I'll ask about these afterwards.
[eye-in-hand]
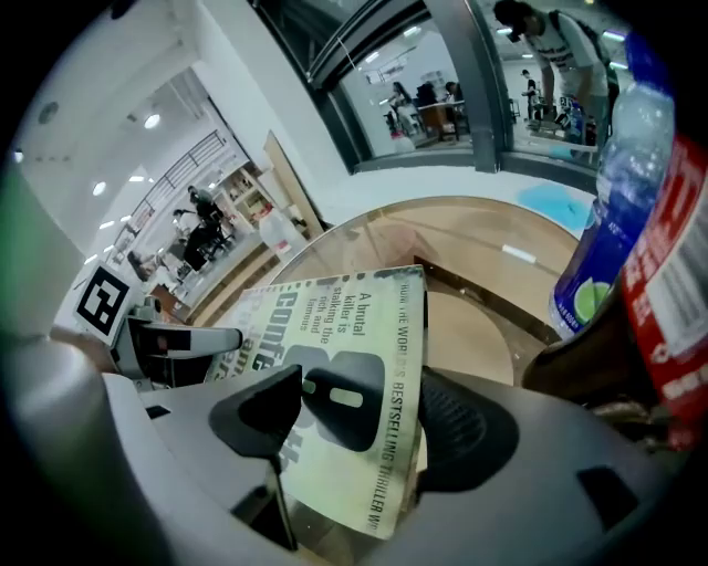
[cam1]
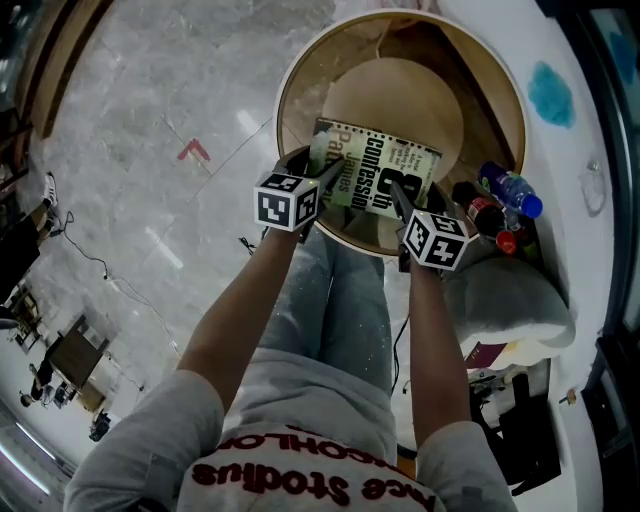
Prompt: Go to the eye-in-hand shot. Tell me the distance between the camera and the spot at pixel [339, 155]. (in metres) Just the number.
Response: 1.03

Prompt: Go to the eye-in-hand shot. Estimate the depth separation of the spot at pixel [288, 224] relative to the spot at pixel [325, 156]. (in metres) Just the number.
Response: 0.32

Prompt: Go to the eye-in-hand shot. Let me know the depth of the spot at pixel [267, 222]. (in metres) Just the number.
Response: 1.23

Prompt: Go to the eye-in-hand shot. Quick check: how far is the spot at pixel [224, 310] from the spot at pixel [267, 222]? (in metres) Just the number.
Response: 1.15

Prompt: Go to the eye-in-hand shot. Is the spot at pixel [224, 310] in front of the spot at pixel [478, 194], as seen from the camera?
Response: no

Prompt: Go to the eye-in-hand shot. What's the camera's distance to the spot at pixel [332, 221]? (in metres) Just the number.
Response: 1.42

